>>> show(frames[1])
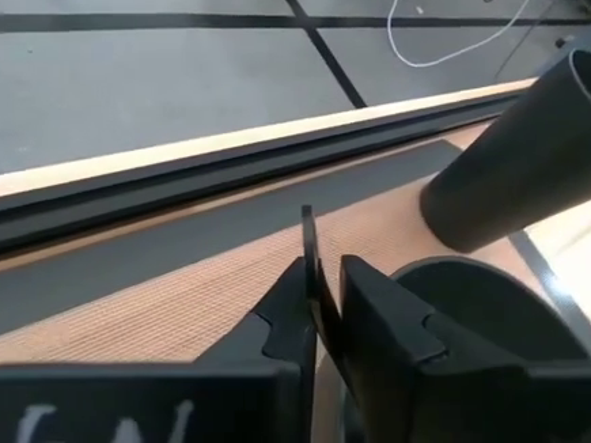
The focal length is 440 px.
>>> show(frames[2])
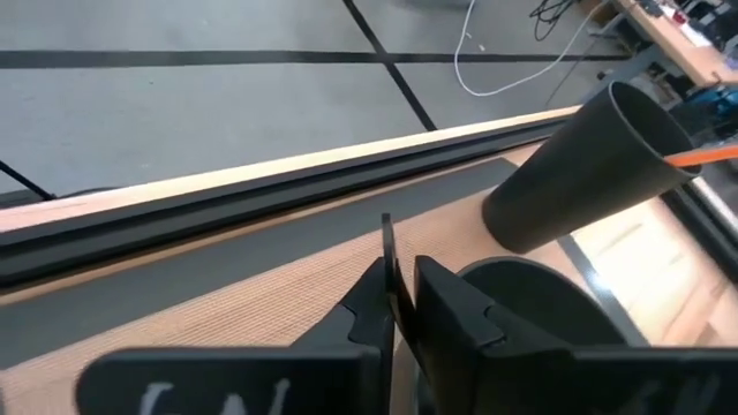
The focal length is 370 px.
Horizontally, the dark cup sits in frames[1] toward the right.
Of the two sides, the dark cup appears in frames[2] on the right.
